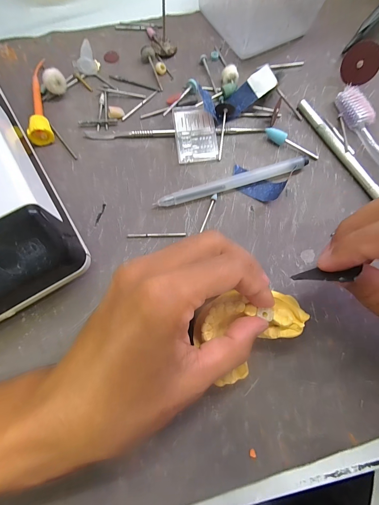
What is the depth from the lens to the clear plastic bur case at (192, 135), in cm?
20.7
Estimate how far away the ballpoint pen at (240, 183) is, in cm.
19.8
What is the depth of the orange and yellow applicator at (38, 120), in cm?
20.9
